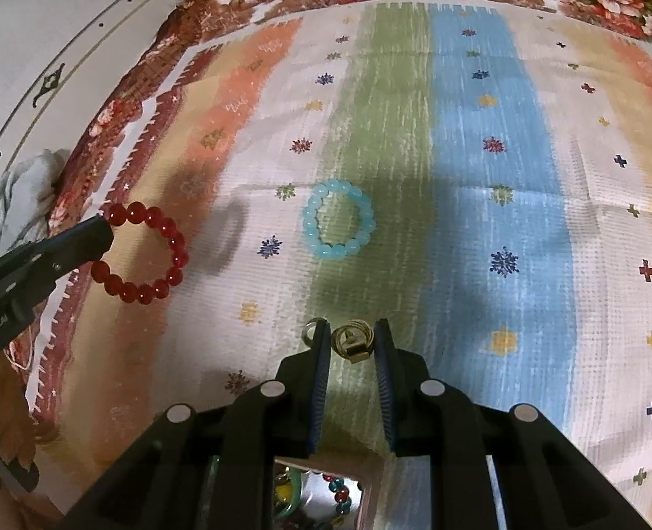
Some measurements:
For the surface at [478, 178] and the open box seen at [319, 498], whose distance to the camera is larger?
The surface at [478, 178] is deeper.
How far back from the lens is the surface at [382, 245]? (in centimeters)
Roughly 23.4 cm from the viewpoint.
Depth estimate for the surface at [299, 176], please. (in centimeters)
Somewhere near 28.6 cm.
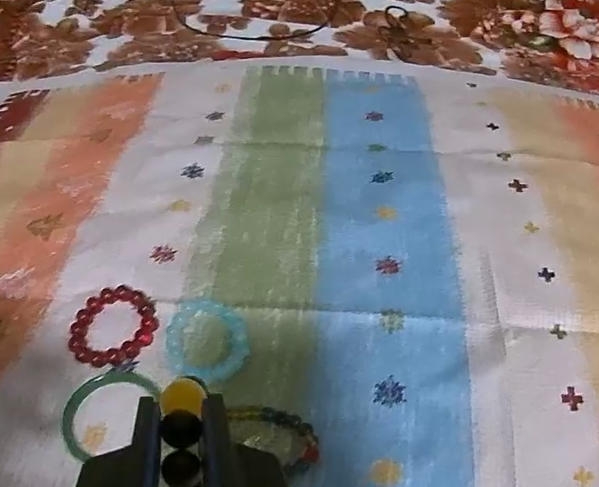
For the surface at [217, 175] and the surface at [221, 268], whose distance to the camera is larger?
The surface at [217, 175] is deeper.
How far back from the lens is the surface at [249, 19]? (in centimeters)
Roughly 78.7 cm from the viewpoint.
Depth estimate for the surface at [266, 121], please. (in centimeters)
Somewhere near 57.2 cm.
